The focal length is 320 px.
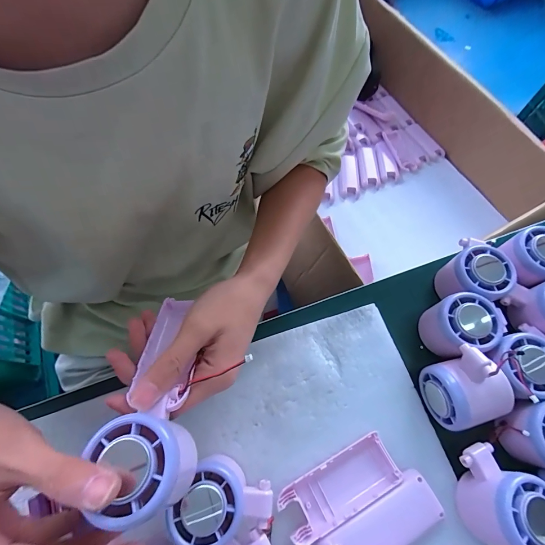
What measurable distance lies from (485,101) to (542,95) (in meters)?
1.09

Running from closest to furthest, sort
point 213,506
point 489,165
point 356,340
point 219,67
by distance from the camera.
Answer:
point 219,67 → point 213,506 → point 356,340 → point 489,165

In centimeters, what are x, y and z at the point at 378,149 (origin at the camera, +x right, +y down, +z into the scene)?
(24.4, -28.3, 72.7)

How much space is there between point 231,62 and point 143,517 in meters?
0.27

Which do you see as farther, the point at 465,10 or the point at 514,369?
the point at 465,10

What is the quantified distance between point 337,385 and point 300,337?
0.06 meters

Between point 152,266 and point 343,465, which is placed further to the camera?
point 152,266

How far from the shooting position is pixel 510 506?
233 millimetres

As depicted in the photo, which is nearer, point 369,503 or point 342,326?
point 369,503

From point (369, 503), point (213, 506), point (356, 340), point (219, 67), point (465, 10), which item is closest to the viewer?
point (219, 67)

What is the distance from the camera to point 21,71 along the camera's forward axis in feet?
0.49

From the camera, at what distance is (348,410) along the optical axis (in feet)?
0.99

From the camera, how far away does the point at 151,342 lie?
0.844ft

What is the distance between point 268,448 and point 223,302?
147 millimetres

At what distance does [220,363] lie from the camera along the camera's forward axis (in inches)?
9.06

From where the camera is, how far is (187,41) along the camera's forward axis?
0.18 metres

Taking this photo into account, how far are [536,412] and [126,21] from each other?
0.39 meters

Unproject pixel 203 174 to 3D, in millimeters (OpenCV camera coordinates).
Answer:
(-55, -78, 252)

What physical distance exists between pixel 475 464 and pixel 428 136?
0.71 metres

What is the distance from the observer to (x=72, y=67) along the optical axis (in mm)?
155

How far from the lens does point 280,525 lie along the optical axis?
27.3 centimetres

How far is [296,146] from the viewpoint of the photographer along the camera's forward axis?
0.944ft

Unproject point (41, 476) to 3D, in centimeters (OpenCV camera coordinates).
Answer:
(-11.6, 10.3, 15.9)
